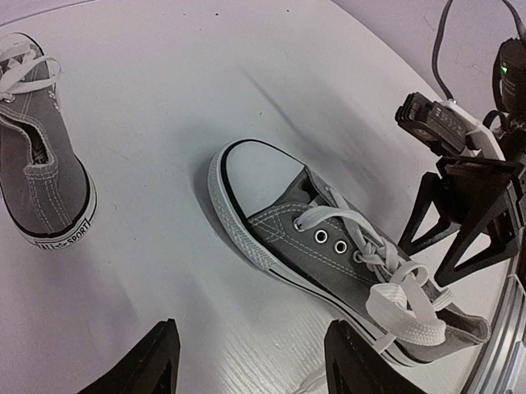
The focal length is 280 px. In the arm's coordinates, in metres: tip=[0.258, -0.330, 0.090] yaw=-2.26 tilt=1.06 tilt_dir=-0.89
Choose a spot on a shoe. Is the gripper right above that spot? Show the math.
Shoe: pixel (291, 223)
Spot straight below the gripper: (211, 341)
Offset right in the picture ≈ 0.038 m
Offset up in the picture ≈ 0.073 m
Picture right, in the arm's axes = (cos(yaw), sin(yaw)) = (cos(-2.26), sin(-2.26)) = (-0.636, -0.772)
Picture up, in the arm's axes = (-sin(yaw), cos(yaw)) = (0.772, -0.636)
Move = offset right * picture right + offset up * picture up = 0.038 * (-0.636, -0.772) + 0.073 * (0.772, -0.636) = (0.032, -0.076) m
Goal = tip + move = (0.258, -0.330) + (0.032, -0.076) = (0.290, -0.406) m
Distance to move = sqrt(0.032^2 + (-0.076)^2) = 0.082 m
Lined up (within 0.02 m)? 0.082 >= 0.02, so no
